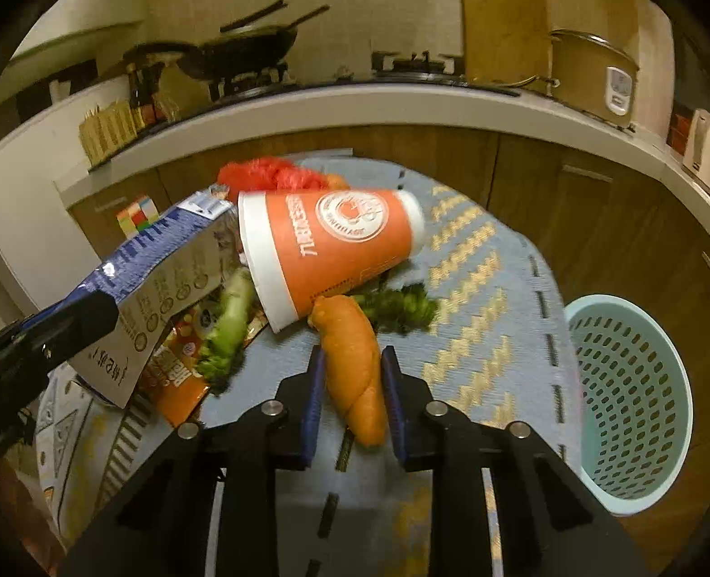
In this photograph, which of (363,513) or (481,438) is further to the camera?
(363,513)

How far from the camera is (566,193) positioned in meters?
0.387

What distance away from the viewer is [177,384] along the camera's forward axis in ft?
0.517

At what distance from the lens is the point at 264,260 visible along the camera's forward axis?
15.5 cm

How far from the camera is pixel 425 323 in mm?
170

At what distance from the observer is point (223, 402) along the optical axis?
15.4cm

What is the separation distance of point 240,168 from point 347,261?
0.138 meters

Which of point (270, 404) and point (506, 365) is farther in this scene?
point (506, 365)

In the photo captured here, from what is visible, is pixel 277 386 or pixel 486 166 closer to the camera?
pixel 277 386

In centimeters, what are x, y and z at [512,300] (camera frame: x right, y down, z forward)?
(11.7, 0.9, 18.3)

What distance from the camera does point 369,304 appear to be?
0.571 feet

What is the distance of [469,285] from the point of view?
19.5 centimetres

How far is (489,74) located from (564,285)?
0.698m

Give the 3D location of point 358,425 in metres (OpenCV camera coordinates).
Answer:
(0.002, 0.058, 0.108)

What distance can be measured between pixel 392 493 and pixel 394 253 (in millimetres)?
145

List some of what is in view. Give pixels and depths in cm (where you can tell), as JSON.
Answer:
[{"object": "pale teal basket", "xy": [627, 402]}, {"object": "snack wrapper", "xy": [175, 379], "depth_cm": 16.0}, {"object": "green vegetable", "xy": [229, 325], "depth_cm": 16.1}, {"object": "carrot", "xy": [356, 361], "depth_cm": 11.9}]

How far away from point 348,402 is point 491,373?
0.307 feet

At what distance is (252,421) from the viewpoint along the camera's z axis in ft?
0.230
